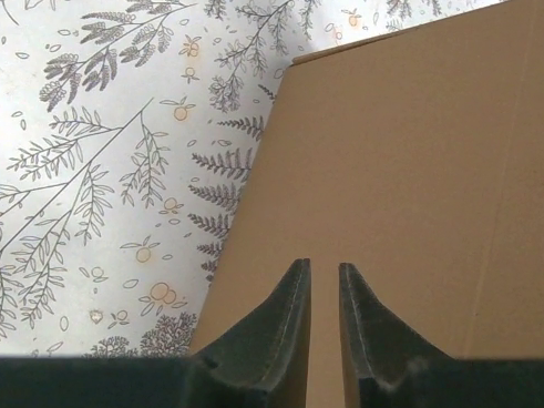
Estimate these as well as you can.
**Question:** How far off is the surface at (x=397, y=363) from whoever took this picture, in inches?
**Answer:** about 2.8 in

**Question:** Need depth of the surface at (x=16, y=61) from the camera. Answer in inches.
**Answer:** about 10.0 in

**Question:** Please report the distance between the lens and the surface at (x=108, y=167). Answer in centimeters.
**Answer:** about 27.9 cm

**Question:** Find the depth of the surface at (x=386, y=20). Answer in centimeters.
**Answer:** about 41.2 cm

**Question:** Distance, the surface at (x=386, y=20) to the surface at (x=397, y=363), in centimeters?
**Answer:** about 39.8 cm

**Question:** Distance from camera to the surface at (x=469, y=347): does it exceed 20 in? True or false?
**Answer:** false

